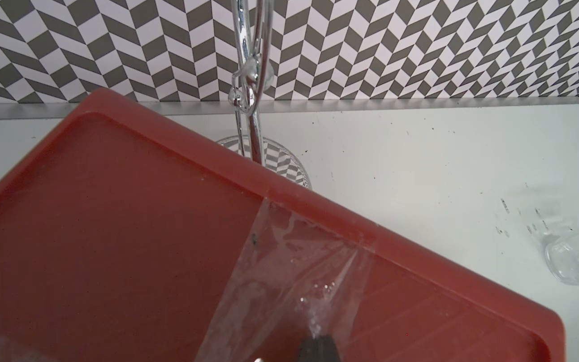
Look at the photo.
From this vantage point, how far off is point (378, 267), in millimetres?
112 millimetres, roughly.
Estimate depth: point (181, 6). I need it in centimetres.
Depth: 30.6 centimetres.
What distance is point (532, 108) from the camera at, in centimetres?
Roughly 54.0 centimetres.
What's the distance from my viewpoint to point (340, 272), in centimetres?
I'd estimate 10.9 centimetres.
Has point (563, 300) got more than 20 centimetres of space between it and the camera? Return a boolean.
true
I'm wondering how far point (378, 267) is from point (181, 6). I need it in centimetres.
My estimate is 31.7 centimetres.
